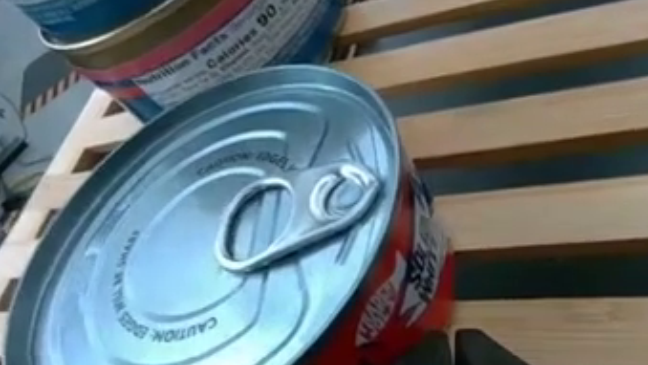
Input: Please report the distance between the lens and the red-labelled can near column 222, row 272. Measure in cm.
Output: 11.6
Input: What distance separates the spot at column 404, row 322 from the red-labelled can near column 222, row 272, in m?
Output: 0.035
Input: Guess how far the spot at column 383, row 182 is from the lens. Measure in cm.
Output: 10.8
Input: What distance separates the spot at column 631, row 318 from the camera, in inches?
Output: 3.8
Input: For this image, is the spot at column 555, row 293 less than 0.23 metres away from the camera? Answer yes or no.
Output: yes
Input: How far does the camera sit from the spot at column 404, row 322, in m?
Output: 0.102
